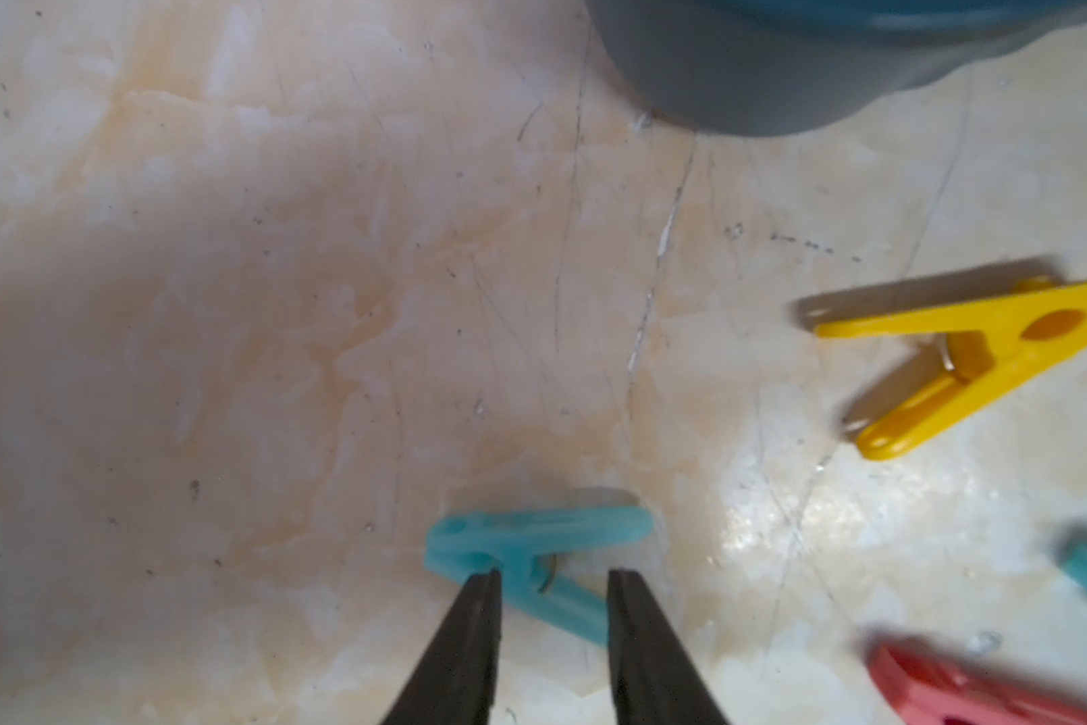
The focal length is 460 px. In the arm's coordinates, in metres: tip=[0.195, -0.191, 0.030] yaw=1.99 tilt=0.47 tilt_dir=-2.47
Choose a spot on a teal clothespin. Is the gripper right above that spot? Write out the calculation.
Teal clothespin: pixel (509, 542)
Going straight down, the gripper lands at: (560, 552)
Error right in the image ≈ -0.013 m
Error up in the image ≈ 0.003 m
Image right, in the arm's axes = (cos(yaw), sin(yaw)) = (cos(1.99), sin(1.99)) = (-0.407, 0.913)
Image up, in the arm's axes = (-sin(yaw), cos(yaw)) = (-0.913, -0.407)
Move = error right × image right + error up × image up = -0.013 × (-0.407, 0.913) + 0.003 × (-0.913, -0.407) = (0.003, -0.013) m
Target = tip + move = (0.195, -0.191) + (0.003, -0.013) = (0.198, -0.204) m
Distance to move = √(0.003² + (-0.013)²) = 0.013 m
Lined up (within 0.02 m)? 0.013 < 0.02, so yes
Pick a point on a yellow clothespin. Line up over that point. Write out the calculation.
Yellow clothespin: pixel (1009, 336)
Going straight down, the gripper lands at: (560, 552)
Error right in the image ≈ 0.093 m
Error up in the image ≈ 0.051 m
Image right, in the arm's axes = (cos(yaw), sin(yaw)) = (cos(1.99), sin(1.99)) = (-0.407, 0.913)
Image up, in the arm's axes = (-sin(yaw), cos(yaw)) = (-0.913, -0.407)
Move = error right × image right + error up × image up = 0.093 × (-0.407, 0.913) + 0.051 × (-0.913, -0.407) = (-0.084, 0.064) m
Target = tip + move = (0.195, -0.191) + (-0.084, 0.064) = (0.111, -0.127) m
Distance to move = √((-0.084)² + 0.064²) = 0.106 m
Already lined up (within 0.02 m)? 0.106 ≥ 0.02, so no
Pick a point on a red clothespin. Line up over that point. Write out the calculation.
Red clothespin: pixel (959, 711)
Going straight down, the gripper lands at: (560, 552)
Error right in the image ≈ 0.086 m
Error up in the image ≈ -0.024 m
Image right, in the arm's axes = (cos(yaw), sin(yaw)) = (cos(1.99), sin(1.99)) = (-0.407, 0.913)
Image up, in the arm's axes = (-sin(yaw), cos(yaw)) = (-0.913, -0.407)
Move = error right × image right + error up × image up = 0.086 × (-0.407, 0.913) + (-0.024) × (-0.913, -0.407) = (-0.013, 0.088) m
Target = tip + move = (0.195, -0.191) + (-0.013, 0.088) = (0.182, -0.103) m
Distance to move = √((-0.013)² + 0.088²) = 0.089 m
Already lined up (within 0.02 m)? 0.089 ≥ 0.02, so no
